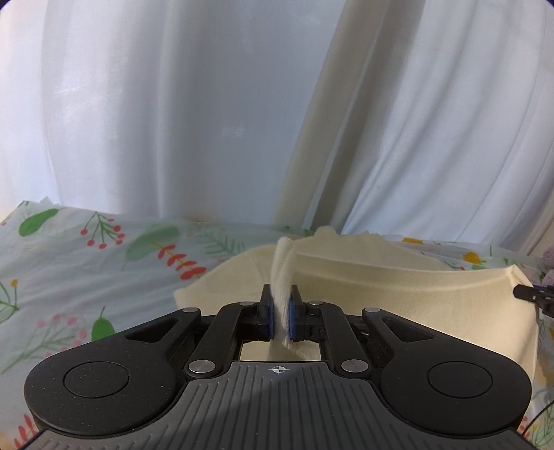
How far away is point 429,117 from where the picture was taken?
0.34m

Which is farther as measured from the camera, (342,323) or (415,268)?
(415,268)

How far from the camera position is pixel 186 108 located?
284mm

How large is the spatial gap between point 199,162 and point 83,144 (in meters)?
0.20

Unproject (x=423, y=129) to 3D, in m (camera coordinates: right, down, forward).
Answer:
(0.234, -0.160, 0.349)

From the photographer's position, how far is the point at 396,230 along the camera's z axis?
1.634 ft

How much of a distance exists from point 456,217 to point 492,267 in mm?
160

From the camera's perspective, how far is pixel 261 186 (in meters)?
0.37

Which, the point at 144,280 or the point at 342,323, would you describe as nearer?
the point at 342,323

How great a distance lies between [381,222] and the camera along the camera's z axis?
47.4cm

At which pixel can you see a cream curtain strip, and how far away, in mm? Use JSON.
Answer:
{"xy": [322, 121], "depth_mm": 313}

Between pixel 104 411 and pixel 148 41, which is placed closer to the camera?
pixel 104 411

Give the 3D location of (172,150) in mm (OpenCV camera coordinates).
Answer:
(-144, -107, 320)

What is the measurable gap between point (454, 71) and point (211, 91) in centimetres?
36.7

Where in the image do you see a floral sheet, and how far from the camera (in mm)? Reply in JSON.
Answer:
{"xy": [87, 270], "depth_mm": 256}

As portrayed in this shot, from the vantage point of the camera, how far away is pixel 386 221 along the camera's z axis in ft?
1.56

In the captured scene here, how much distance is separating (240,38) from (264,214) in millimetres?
259

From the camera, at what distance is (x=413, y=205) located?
458mm

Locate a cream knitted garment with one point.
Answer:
(398,298)

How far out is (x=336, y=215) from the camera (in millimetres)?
445
